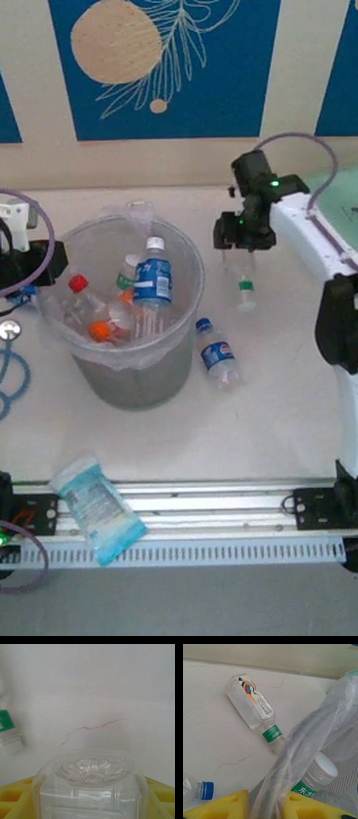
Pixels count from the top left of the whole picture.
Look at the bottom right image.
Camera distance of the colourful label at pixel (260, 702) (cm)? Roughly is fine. It's 40cm away.
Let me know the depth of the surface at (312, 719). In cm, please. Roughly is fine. Close to 10cm.
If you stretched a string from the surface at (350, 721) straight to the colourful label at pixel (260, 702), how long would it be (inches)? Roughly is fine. Best guess: 11in.
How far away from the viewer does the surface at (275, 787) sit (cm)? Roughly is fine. Around 7cm.
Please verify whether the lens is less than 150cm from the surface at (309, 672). yes
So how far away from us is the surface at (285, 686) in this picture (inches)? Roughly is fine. 22in.
